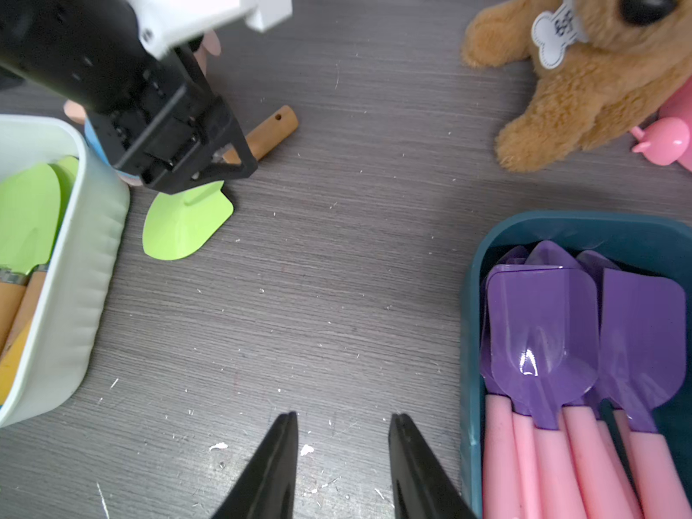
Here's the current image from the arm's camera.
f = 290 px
**Bucketing x into two bins where bin 0 is the left half, which does the part of the white box near column 85, row 253 fall in, column 0 or column 1?**
column 0

**Would a gripper entering from the right border of the photo reach the white box near column 85, row 253 sooner than one entering from the left border?**
no

**With the camera held level facing north, which way from centre lies the plush dog near column 619, row 74, west or east?**
east

**Would a small rightward step of the gripper, as seen by the wrist camera, shrink its side-to-side gap to the plush dog near column 619, row 74?**
yes

